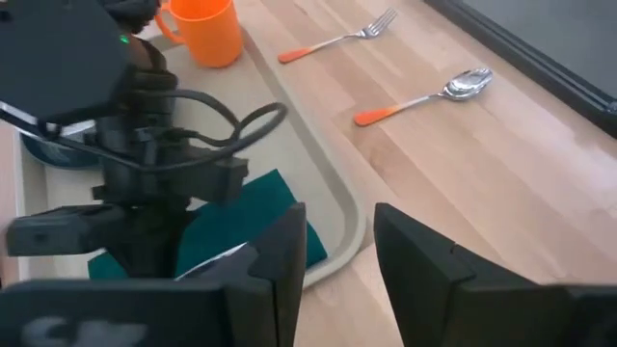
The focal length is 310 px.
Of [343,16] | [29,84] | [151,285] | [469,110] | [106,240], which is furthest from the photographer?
[343,16]

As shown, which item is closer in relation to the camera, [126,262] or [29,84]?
[29,84]

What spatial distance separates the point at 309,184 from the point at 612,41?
57.3 centimetres

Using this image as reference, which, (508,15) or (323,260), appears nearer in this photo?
(323,260)

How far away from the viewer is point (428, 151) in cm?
40.2

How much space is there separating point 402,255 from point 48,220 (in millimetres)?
187

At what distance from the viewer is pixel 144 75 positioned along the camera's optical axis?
0.744 feet

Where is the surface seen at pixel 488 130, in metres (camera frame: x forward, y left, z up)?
(0.415, -0.244, 0.056)

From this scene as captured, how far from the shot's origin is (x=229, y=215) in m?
0.357

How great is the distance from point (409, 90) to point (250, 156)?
250mm

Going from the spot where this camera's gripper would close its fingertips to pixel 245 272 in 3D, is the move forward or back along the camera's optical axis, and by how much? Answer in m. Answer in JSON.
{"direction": "back", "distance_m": 0.048}

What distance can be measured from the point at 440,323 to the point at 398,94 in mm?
425

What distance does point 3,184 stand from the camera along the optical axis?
1.264 feet

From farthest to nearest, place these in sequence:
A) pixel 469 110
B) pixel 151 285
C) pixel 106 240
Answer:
pixel 469 110 → pixel 106 240 → pixel 151 285

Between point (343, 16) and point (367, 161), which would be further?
point (343, 16)

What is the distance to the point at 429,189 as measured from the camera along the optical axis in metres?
0.376

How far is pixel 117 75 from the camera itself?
0.180m

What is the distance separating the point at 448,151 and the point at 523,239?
13.1 centimetres

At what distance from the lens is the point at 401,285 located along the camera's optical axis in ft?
0.268

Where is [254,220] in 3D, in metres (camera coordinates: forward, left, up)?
(0.353, 0.061, -0.055)

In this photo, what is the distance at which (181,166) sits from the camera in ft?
0.754

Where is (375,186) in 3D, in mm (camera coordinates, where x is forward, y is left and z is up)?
(380, -83, -17)

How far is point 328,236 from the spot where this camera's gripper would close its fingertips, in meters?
0.246

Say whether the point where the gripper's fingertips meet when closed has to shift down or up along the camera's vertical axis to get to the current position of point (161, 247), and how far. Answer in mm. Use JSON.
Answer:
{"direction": "down", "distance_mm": 42}

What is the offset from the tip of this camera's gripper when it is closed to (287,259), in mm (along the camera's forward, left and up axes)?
(-39, 15, -1)

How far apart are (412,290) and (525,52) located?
1.757ft

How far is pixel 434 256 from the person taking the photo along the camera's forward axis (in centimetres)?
6.8
